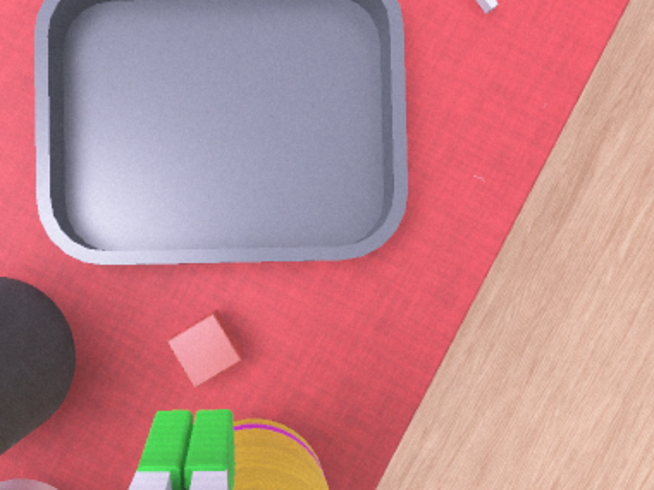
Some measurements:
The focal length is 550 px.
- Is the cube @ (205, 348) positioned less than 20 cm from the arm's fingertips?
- yes
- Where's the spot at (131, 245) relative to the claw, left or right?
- left
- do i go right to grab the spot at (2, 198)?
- no
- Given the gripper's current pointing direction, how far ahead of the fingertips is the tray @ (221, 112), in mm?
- 142 mm
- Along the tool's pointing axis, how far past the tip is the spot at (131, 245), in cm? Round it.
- 12 cm
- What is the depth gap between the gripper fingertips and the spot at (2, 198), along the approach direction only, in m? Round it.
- 0.13 m
